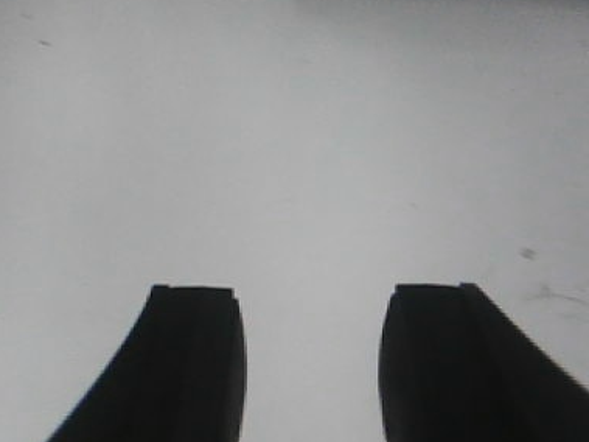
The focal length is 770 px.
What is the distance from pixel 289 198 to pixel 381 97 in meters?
0.074

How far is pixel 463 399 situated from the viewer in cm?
10.1

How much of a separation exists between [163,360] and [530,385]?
0.044m

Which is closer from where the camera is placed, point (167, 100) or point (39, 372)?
point (39, 372)

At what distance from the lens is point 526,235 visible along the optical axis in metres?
0.340

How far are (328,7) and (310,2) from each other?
0.011 metres

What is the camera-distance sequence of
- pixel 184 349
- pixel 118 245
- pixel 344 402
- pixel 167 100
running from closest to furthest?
pixel 184 349, pixel 344 402, pixel 118 245, pixel 167 100

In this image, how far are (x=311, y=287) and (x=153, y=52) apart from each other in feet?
0.508

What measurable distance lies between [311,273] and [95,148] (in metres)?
0.120

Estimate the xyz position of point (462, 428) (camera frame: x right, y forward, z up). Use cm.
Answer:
(2.0, 9.4, -2.4)

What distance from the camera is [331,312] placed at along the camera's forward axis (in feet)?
1.065

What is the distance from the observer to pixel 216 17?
40.6 cm

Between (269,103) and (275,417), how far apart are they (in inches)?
5.94

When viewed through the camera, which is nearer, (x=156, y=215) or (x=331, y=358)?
(x=331, y=358)

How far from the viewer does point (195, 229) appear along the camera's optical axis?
34.4 centimetres

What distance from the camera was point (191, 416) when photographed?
9.1 centimetres

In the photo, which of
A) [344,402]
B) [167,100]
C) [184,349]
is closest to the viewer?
[184,349]

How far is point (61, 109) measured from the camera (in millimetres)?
376

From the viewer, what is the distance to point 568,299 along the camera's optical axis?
32.5cm

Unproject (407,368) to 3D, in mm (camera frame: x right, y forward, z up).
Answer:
(15, 108, -20)

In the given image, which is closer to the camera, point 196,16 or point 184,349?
point 184,349

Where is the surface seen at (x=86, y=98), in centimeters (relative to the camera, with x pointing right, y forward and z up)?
(-10.3, 37.9, 6.0)

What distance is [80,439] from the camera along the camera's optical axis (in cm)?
8.3
